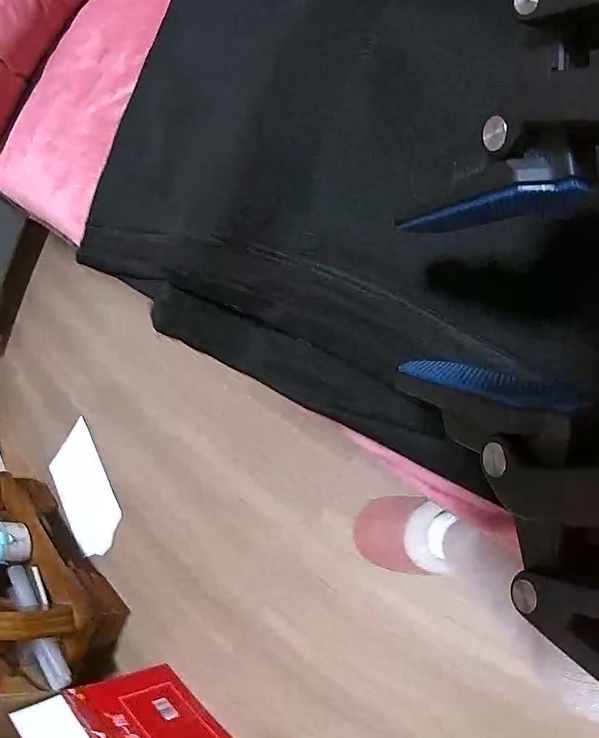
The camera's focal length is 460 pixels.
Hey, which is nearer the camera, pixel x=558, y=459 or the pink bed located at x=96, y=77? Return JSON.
{"answer": "pixel x=558, y=459"}

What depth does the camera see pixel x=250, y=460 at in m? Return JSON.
{"answer_m": 0.782}

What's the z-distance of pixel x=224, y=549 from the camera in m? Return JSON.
{"answer_m": 0.784}

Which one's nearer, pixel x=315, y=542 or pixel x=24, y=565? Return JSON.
{"answer": "pixel x=315, y=542"}

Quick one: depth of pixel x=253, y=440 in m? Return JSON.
{"answer_m": 0.784}

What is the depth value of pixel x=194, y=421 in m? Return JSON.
{"answer_m": 0.867}

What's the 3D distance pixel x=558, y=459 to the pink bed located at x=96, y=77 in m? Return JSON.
{"answer_m": 0.487}

